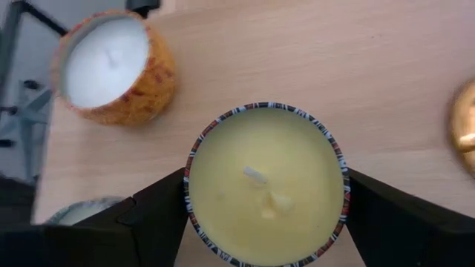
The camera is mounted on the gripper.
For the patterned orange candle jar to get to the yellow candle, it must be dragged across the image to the right.
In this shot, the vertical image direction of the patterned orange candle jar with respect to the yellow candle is up.
